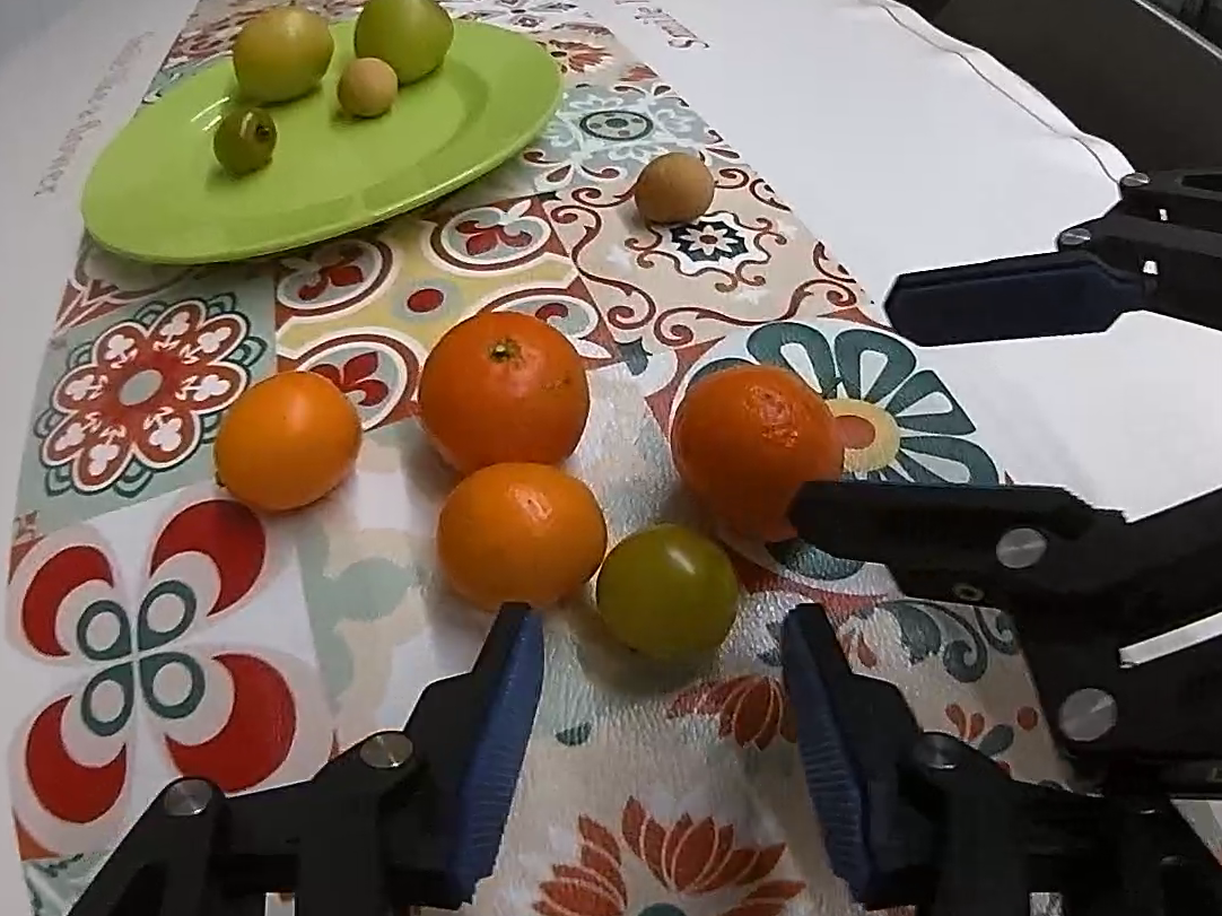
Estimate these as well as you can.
If this scene were split into depth-ordered layers for compositing, would the layer for the green-yellow fruit @ column 669, row 590 sit below the layer for the brown round fruit @ column 674, row 189?
no
If a second camera were placed far out along the first camera's view direction, facing back at it, which object would it see as closer, the brown round fruit @ column 674, row 189 or the green-yellow fruit @ column 669, row 590?
the brown round fruit
